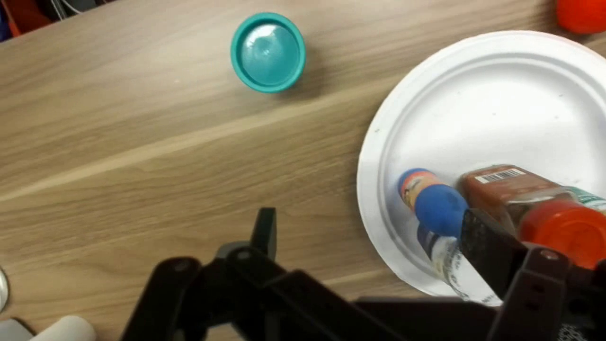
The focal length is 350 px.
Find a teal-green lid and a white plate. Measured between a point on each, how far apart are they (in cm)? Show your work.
Teal-green lid: pixel (268, 45), depth ~ 23.5 cm
White plate: pixel (499, 102), depth ~ 27.4 cm
Difference across the image ~ 18.1 cm
Depth difference = 27.4 - 23.5 = 3.9 cm
Distance = sqrt(difference across the image**2 + depth difference**2) = sqrt(18.1**2 + 3.9**2) = 18.5 cm
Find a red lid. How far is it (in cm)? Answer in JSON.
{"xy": [562, 225], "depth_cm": 17.6}
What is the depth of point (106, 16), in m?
0.289
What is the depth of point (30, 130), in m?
0.319
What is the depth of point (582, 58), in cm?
24.7
